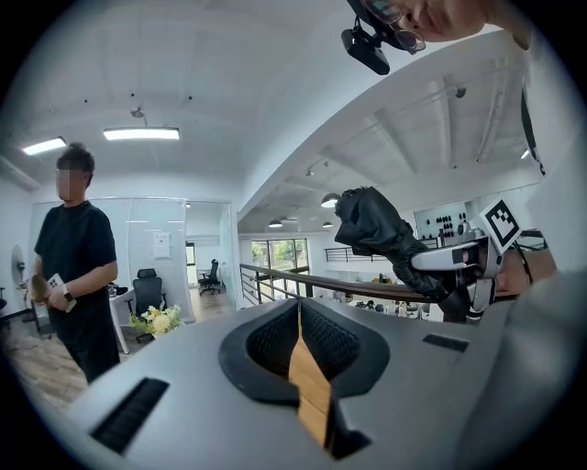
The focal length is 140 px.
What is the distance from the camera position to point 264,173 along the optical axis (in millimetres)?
1784

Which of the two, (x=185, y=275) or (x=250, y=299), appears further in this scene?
(x=250, y=299)

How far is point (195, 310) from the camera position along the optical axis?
8.079 ft

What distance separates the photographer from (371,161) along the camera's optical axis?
3748 millimetres

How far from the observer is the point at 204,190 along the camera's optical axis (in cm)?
248.7

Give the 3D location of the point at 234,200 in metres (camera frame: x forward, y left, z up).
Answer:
(2.851, 1.333, 0.693)

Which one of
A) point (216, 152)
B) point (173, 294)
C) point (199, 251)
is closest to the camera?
point (173, 294)

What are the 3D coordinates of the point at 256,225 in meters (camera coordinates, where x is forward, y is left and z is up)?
(5.872, 1.685, 0.295)

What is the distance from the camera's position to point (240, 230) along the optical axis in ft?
18.02

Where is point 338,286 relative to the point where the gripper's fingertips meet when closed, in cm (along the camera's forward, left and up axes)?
(79.1, -29.6, -32.8)

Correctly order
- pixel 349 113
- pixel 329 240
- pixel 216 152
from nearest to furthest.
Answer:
1. pixel 349 113
2. pixel 216 152
3. pixel 329 240

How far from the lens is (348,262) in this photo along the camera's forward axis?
7349 millimetres

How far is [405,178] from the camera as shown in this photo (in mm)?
4822

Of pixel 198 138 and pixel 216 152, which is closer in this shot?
pixel 198 138

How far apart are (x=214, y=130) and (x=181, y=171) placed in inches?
41.63

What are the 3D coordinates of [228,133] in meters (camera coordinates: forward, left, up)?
(2.244, 1.312, 1.954)

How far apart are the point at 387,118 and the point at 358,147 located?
1068 mm

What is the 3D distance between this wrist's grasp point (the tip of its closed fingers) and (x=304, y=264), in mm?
7724

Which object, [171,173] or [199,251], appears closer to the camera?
[171,173]

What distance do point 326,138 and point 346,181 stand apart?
4.43 meters

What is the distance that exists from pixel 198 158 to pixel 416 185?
297.60 inches

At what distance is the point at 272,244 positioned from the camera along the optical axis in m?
6.70

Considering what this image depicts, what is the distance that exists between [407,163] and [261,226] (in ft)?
20.43

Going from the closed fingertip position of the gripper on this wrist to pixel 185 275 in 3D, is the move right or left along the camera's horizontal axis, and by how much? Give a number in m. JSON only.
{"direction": "left", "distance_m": 2.018}

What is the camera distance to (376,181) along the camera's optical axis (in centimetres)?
508.7

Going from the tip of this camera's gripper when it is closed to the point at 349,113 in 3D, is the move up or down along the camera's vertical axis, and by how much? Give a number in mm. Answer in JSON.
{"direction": "up", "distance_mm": 918}

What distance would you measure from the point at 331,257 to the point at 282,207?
4.20 metres
